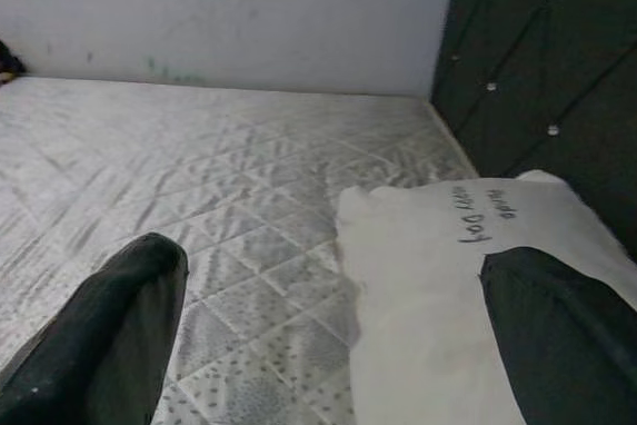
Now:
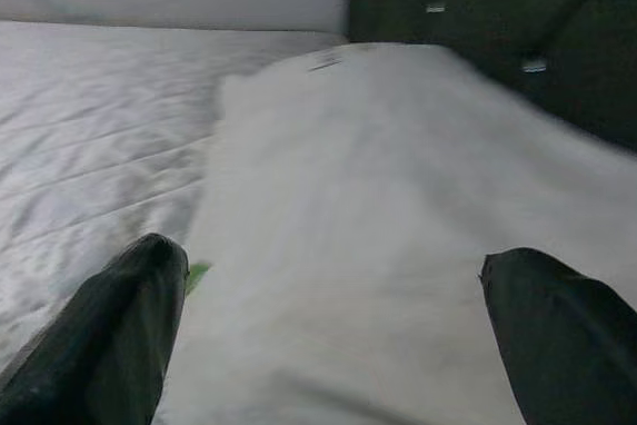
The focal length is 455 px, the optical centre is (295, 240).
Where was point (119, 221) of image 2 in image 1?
[268, 351]
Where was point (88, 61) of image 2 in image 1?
[200, 137]
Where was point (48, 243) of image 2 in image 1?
[212, 376]
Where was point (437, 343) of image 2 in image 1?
out of view
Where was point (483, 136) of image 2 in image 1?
out of view
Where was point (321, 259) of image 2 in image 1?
out of view
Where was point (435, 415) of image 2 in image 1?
out of view
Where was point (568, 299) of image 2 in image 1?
on the gripper
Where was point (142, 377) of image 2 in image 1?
on the gripper
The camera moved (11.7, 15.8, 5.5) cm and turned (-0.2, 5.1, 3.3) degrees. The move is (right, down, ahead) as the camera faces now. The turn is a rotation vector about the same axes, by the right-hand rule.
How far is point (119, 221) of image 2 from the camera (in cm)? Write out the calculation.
In image 1: (268, 351)
Lens distortion: small
Corrected for the turn = (268, 351) rotated by (0.2, -5.1, -3.3) degrees = (234, 353)
Shift in y = 353 - 221 = 132 px
Pixels from centre = 353 - 240 = 113 px
Depth = (focal length · move down - pixels from centre · move ahead) / shift = (455 · 15.8 - 113 · 5.5) / 132 = (7189 - 621.5) / 132 = 6567.5 / 132 = 49.8 cm
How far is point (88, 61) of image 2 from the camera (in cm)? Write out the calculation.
In image 1: (200, 137)
Lens distortion: small
Corrected for the turn = (200, 137) rotated by (0.2, -5.1, -3.3) degrees = (151, 140)
Shift in y = 140 - 61 = 79 px
Pixels from centre = 140 - 240 = -100 px
Depth = (focal length · move down - pixels from centre · move ahead) / shift = (455 · 15.8 - (-100) · 5.5) / 79 = (7189 - (-550)) / 79 = 7739 / 79 = 98.0 cm
